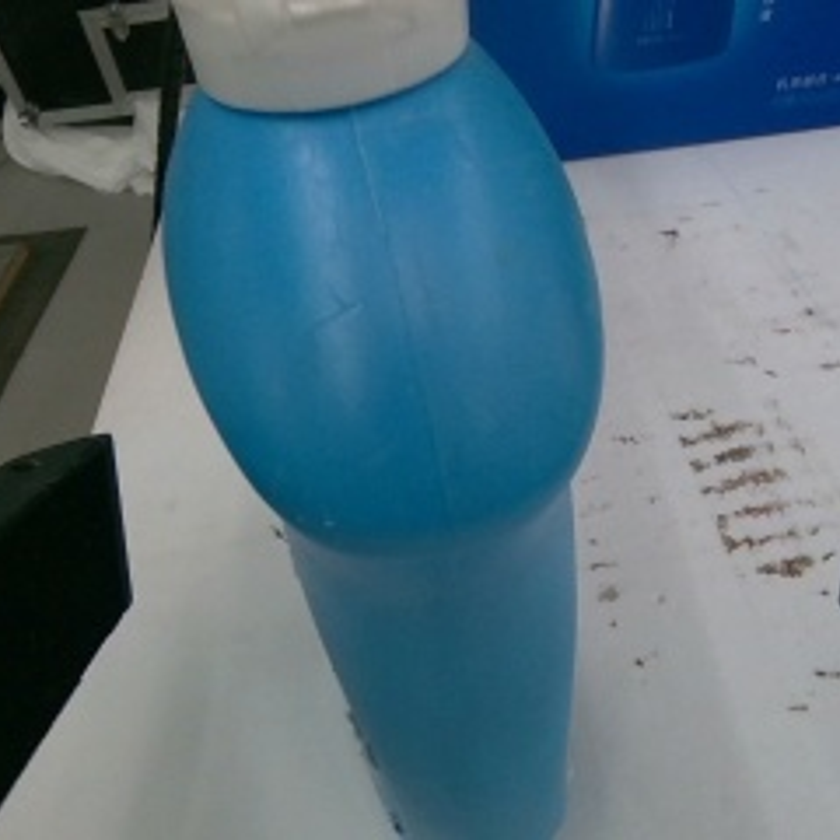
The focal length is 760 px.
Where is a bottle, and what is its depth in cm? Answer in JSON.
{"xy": [379, 264], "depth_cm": 7.7}
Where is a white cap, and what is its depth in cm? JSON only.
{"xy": [285, 54], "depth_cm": 7.6}
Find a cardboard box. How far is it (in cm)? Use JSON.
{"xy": [642, 75], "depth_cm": 37.7}
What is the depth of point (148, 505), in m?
0.280
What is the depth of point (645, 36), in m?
0.364
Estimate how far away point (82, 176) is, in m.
1.863
